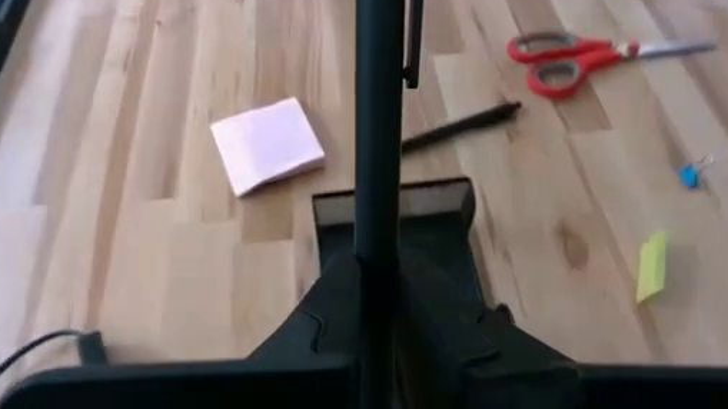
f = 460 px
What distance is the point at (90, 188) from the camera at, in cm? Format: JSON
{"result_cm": 35.7}
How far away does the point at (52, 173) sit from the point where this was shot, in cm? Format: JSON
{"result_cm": 36.4}
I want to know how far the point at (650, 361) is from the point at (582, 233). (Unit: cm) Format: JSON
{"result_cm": 9.0}
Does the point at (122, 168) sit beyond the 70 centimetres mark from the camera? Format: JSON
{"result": false}
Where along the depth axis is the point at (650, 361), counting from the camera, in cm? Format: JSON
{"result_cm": 29.3}
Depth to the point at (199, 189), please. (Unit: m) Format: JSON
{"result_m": 0.356}
